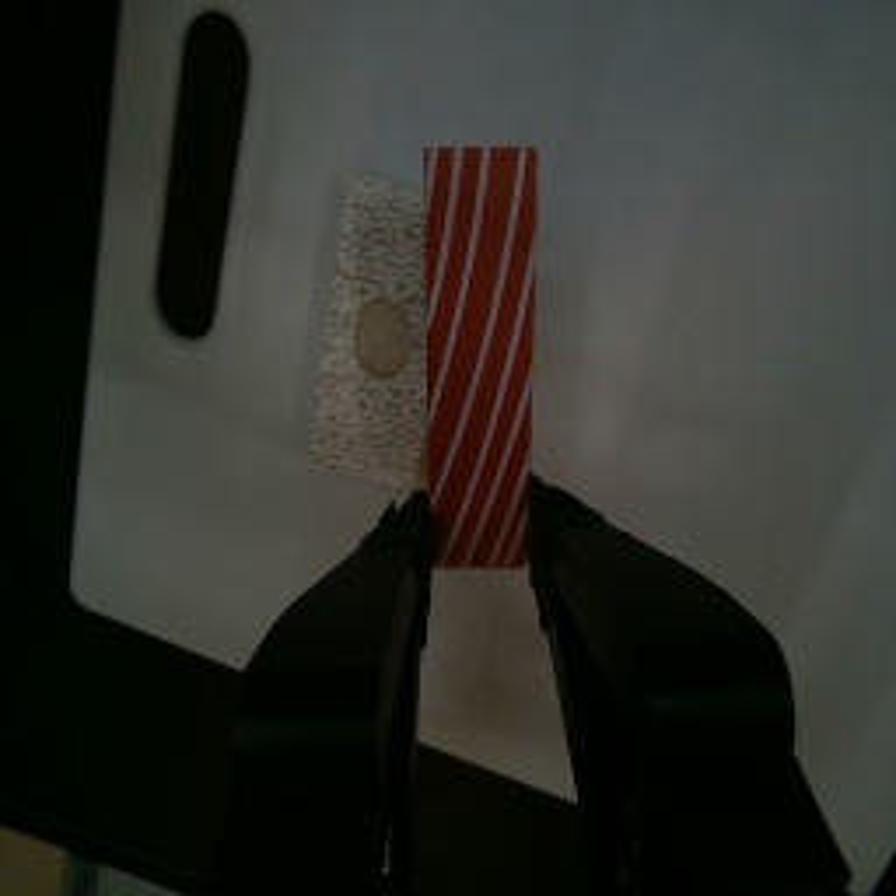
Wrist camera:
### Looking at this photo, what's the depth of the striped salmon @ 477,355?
13.0 centimeters

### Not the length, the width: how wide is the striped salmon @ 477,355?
2.4 centimeters

